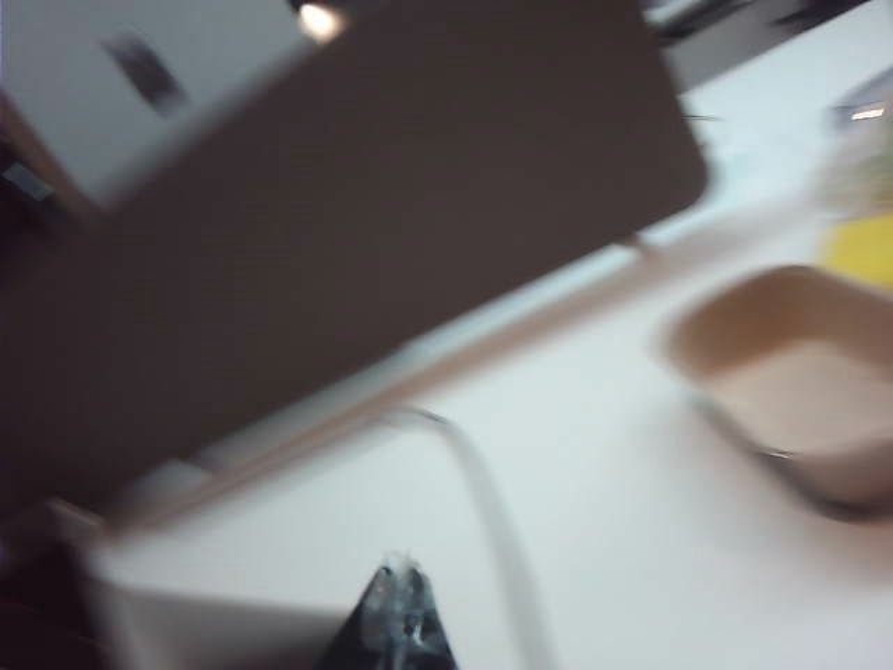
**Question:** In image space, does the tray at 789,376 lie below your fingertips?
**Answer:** no

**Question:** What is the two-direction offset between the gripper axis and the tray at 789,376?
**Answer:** right 201 millimetres / down 136 millimetres

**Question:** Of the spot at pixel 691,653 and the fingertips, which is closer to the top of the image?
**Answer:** the fingertips

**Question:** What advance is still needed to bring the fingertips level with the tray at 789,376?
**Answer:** about 249 millimetres

